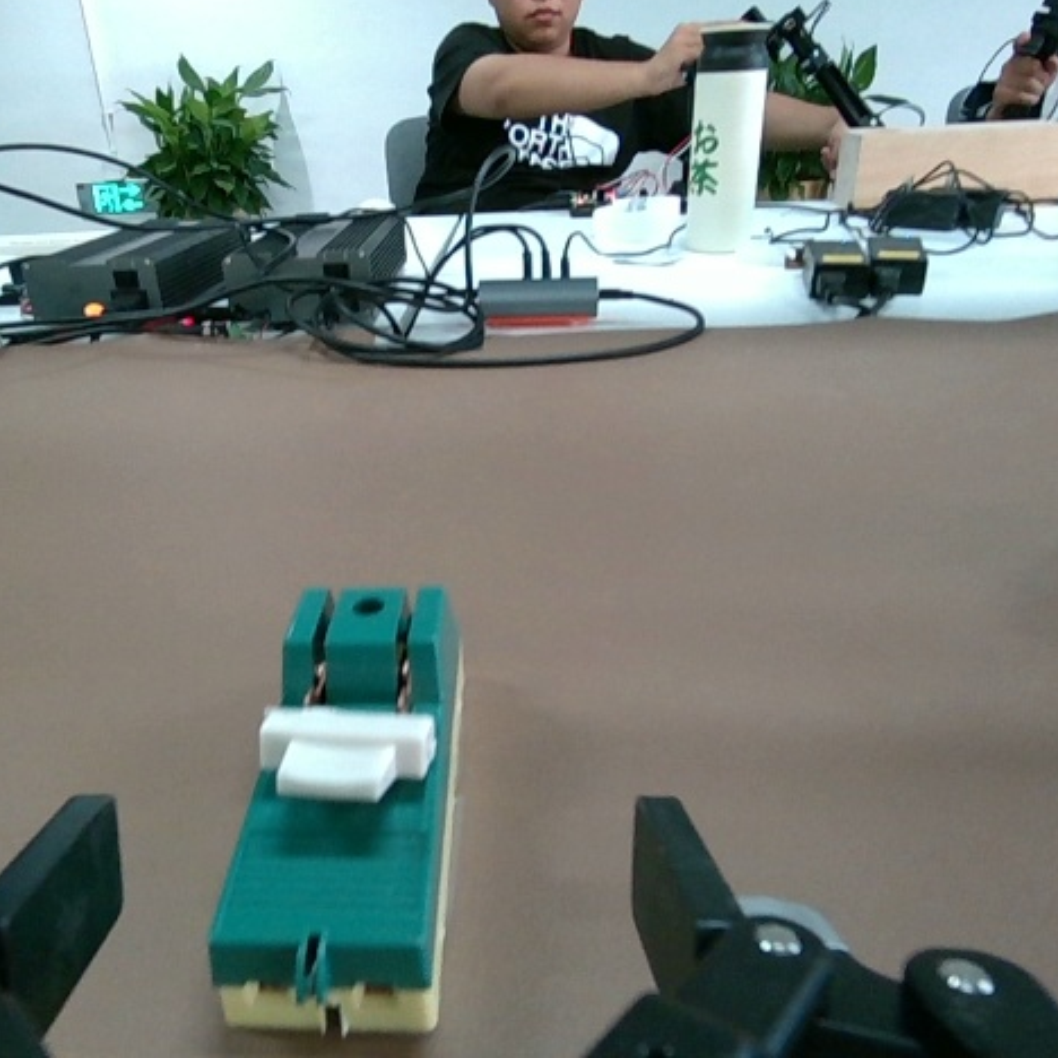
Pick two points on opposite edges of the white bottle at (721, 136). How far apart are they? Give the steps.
Actual span ≈ 6.9 cm
Edge pixels: (693, 134), (760, 140)
Span in the image = √((760 - 693)² + (140 - 134)²) = 67 px
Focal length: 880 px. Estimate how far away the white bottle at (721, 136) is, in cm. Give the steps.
Depth = focal length · actual span / span in the image = 880 · 6.9 / 67 = 90.6 cm
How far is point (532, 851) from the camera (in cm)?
22.1
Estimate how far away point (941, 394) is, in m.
0.497
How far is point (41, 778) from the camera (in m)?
0.256
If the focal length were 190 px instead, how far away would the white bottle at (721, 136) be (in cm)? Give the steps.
Depth = focal length · actual span / span in the image = 190 · 6.9 / 67 = 19.6 cm
